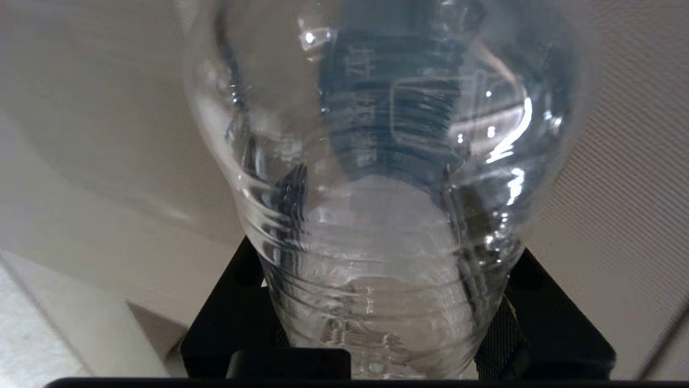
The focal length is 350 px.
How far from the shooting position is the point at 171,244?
8.49 inches

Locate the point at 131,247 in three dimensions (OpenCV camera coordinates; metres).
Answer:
(-0.149, 0.035, 0.240)

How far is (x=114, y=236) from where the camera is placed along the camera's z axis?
242mm

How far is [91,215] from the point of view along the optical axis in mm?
239

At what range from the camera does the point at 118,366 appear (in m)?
0.72

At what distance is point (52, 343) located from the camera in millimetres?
616

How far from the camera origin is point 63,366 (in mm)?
647

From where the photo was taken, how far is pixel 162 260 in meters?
0.23

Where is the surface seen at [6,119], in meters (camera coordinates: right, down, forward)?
(-0.210, -0.049, 0.214)

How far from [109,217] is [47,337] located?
583mm

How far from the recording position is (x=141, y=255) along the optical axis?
240 millimetres

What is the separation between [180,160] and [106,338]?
703mm

